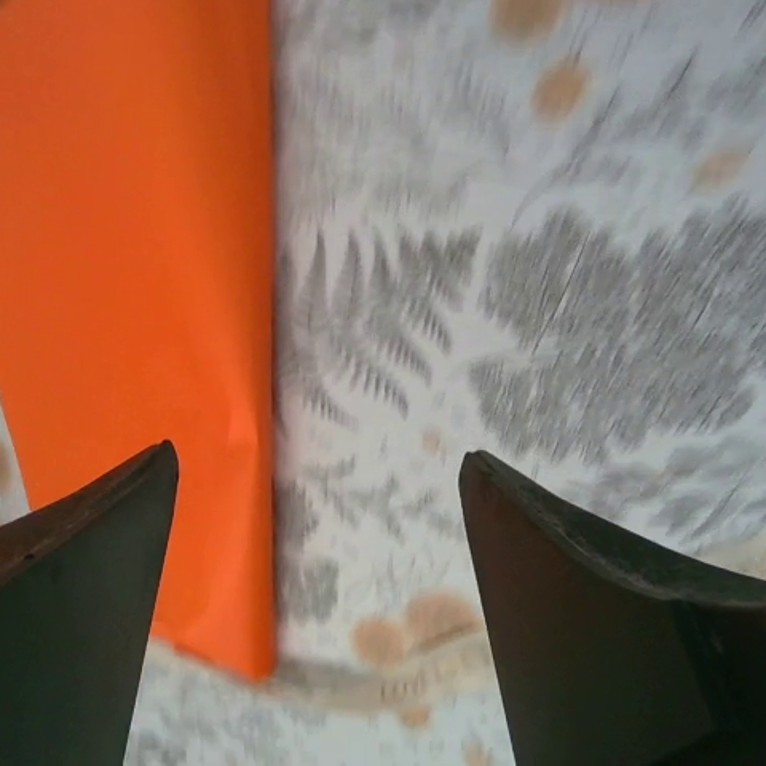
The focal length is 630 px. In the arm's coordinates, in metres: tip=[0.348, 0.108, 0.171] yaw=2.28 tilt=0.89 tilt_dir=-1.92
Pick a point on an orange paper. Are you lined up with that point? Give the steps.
Orange paper: at (77, 147)
Spot straight below the gripper: (500, 387)
Gap right in the picture ≈ -0.210 m
Gap up in the picture ≈ 0.119 m
Picture right, in the arm's axes = (cos(yaw), sin(yaw)) = (cos(2.28), sin(2.28)) = (-0.651, 0.759)
Picture up, in the arm's axes = (-sin(yaw), cos(yaw)) = (-0.759, -0.651)
Move = gap right * picture right + gap up * picture up = -0.210 * (-0.651, 0.759) + 0.119 * (-0.759, -0.651) = (0.046, -0.237) m
Target = tip + move = (0.348, 0.108) + (0.046, -0.237) = (0.394, -0.129) m
Length of the move = sqrt(0.046^2 + (-0.237)^2) = 0.241 m
Lined up (within 0.02 m)? 0.241 >= 0.02, so no
